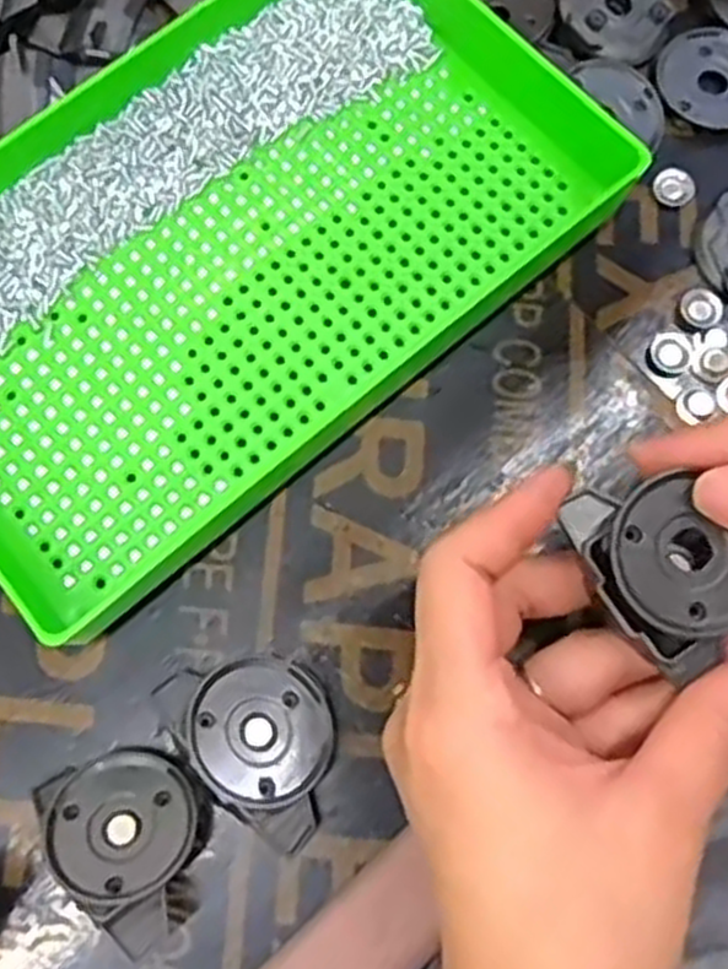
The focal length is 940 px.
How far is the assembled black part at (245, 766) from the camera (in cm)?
28.1
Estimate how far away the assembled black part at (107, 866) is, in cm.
27.8
